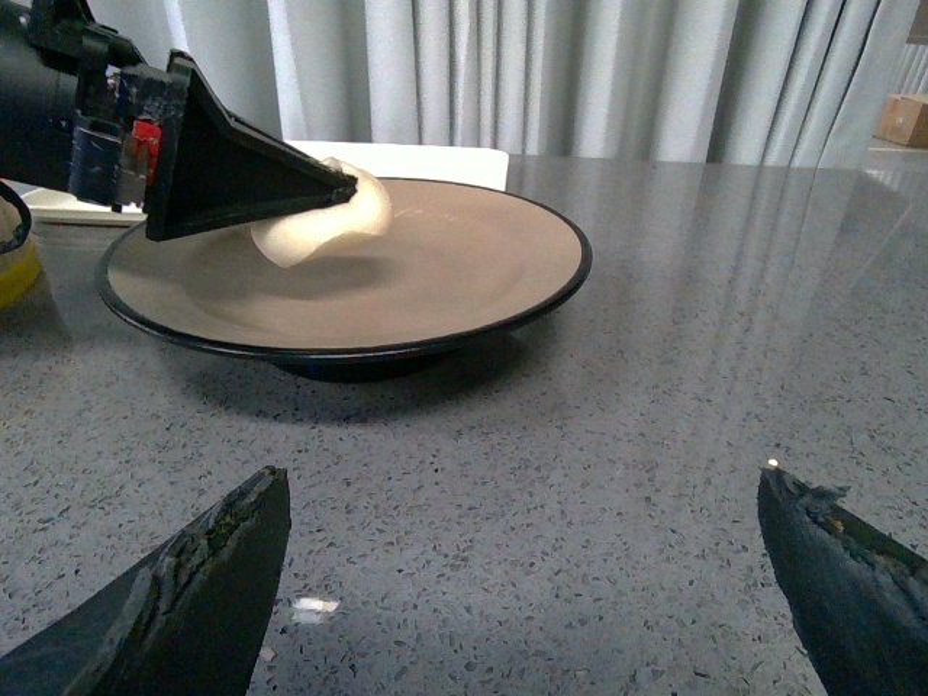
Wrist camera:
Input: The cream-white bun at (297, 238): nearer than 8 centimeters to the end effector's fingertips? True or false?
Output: false
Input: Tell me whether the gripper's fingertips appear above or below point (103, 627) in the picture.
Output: above
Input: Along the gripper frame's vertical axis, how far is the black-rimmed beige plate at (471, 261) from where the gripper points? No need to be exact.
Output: down 5 centimeters
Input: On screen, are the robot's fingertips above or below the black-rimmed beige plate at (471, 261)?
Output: below
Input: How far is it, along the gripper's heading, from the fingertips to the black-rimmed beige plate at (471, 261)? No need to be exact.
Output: 23 centimeters
